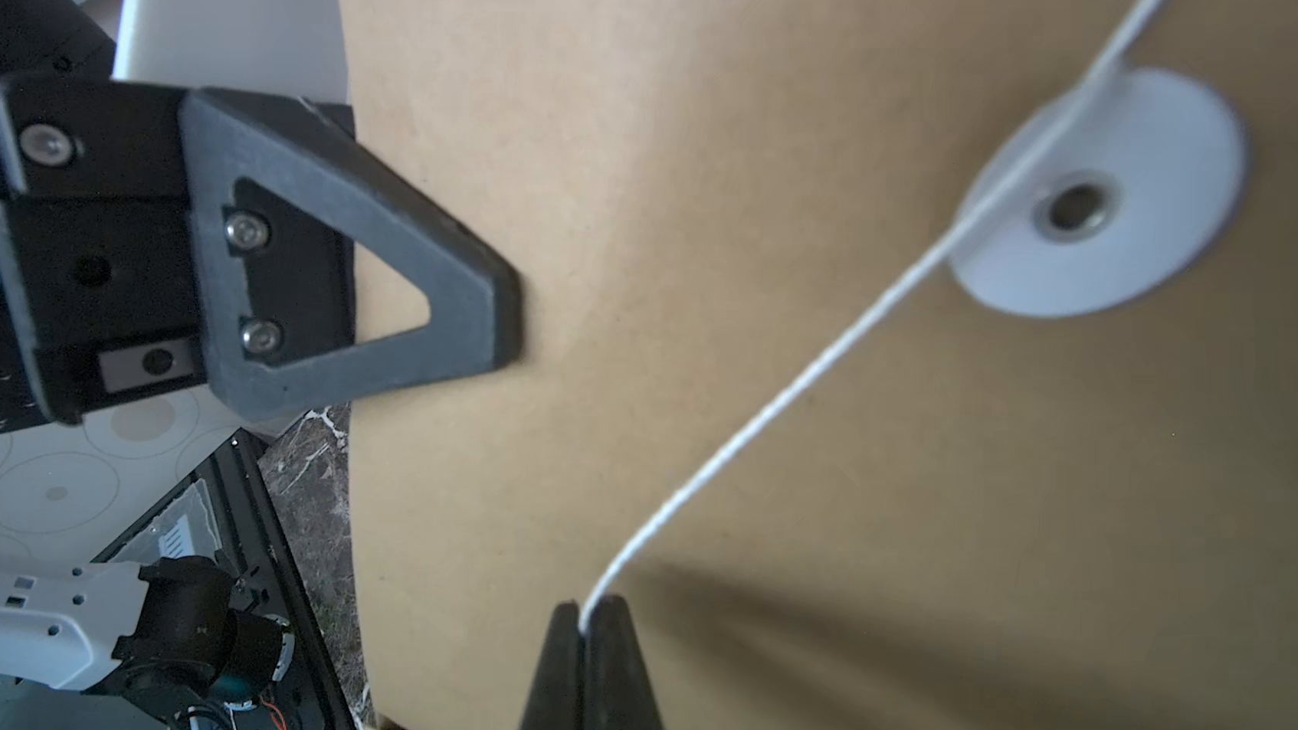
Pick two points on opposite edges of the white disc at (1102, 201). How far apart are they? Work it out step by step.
Physical size ~ 1.7 cm
Endpoints: (1050, 154), (1178, 271)
Size in pixels = sqrt((1178 - 1050)**2 + (271 - 154)**2) = 173 px
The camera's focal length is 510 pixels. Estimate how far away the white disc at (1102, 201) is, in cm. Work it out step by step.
Depth = focal length * physical size / size in pixels = 510 * 1.7 / 173 = 5.0 cm
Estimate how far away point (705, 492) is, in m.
0.087
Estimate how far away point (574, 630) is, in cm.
8.3
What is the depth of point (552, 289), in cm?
8.4
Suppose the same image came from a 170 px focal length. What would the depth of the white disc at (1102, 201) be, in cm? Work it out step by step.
Depth = focal length * physical size / size in pixels = 170 * 1.7 / 173 = 1.7 cm
